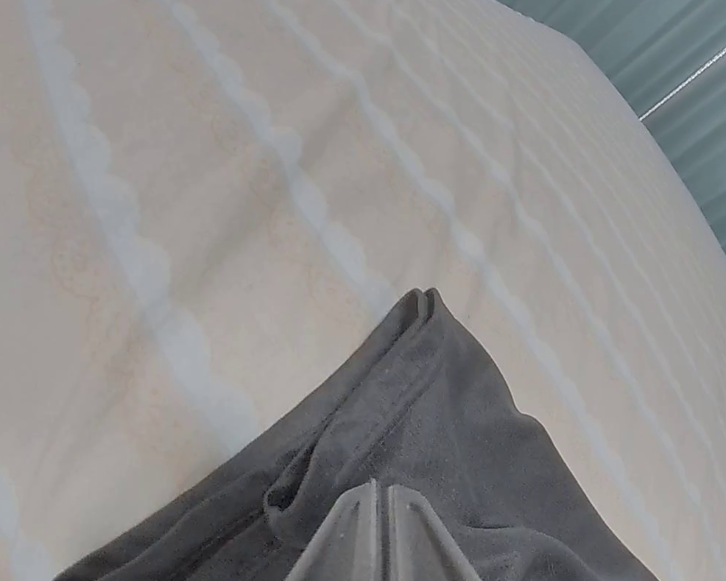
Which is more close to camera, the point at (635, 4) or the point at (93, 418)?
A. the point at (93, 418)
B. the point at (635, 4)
A

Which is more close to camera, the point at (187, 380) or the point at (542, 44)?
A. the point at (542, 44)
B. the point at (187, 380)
B

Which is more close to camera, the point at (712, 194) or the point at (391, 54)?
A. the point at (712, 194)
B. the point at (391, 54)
B

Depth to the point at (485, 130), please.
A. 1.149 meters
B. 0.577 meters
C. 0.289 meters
C

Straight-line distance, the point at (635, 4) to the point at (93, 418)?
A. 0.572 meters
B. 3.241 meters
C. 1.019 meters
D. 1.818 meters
D

